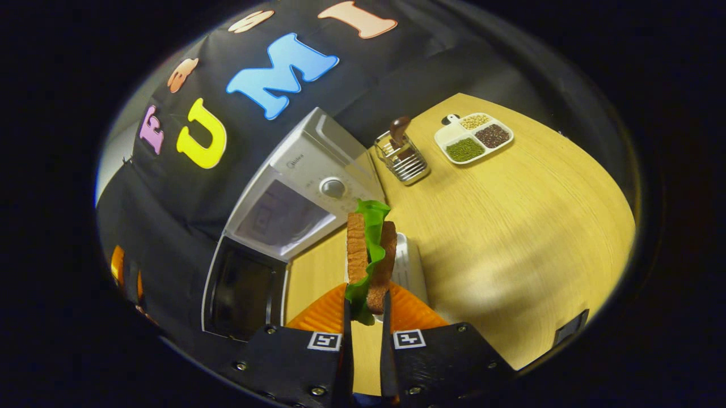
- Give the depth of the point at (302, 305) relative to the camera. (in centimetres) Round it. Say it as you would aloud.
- forty centimetres
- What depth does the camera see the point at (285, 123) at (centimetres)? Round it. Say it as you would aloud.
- fifty-two centimetres
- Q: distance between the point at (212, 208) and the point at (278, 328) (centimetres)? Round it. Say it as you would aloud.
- ninety-three centimetres
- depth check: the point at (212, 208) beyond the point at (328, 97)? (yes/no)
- yes
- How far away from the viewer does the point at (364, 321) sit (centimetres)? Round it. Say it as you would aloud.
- eleven centimetres
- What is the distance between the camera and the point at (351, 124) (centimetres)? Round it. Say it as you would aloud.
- fifty-three centimetres
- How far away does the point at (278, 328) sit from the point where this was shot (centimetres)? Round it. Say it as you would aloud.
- six centimetres
